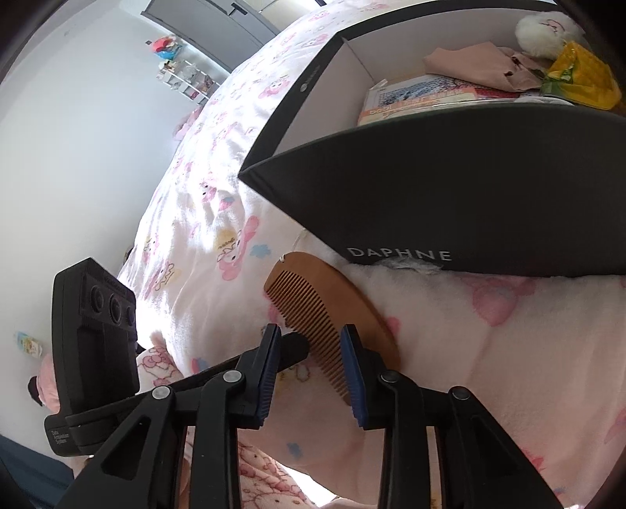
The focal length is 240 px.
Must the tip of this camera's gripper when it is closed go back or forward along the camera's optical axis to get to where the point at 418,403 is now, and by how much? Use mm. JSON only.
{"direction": "back", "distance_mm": 68}

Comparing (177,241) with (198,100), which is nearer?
(177,241)

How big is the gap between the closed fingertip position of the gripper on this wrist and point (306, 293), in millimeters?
30

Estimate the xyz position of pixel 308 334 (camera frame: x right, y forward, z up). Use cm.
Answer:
(-0.1, 14.6, -4.1)

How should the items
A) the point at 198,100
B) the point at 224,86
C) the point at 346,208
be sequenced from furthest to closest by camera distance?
the point at 198,100 → the point at 224,86 → the point at 346,208

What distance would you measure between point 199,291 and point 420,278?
211 mm

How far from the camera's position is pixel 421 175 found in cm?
7.1

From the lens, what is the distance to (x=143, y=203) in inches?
68.99

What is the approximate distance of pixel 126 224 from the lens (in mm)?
1650

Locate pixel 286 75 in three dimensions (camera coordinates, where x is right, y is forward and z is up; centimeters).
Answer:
(-5.1, 40.5, 42.4)

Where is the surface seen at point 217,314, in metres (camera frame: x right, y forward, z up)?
(-0.082, 0.202, -0.042)

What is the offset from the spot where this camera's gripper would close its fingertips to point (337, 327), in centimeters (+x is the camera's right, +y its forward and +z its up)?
(1.4, 0.4, 0.3)

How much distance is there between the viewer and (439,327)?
4.27 inches

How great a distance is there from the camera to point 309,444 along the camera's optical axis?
0.15 meters

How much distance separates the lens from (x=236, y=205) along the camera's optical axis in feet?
1.04

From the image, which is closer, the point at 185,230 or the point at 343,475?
the point at 343,475

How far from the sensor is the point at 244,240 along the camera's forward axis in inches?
9.85

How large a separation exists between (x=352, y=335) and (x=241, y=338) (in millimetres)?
110

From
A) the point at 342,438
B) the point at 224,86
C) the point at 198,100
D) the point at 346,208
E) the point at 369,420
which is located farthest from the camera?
the point at 198,100

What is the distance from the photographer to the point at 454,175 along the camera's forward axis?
6.4cm

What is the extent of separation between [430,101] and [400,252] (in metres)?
0.12

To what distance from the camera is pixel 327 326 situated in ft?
0.45

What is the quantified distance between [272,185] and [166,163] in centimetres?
238.3

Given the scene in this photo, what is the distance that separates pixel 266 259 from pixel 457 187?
0.17 metres

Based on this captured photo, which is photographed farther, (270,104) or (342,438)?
(270,104)

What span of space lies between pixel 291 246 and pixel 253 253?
0.04 m

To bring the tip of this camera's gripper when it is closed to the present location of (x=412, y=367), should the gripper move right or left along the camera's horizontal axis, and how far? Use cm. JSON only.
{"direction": "right", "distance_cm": 5.2}
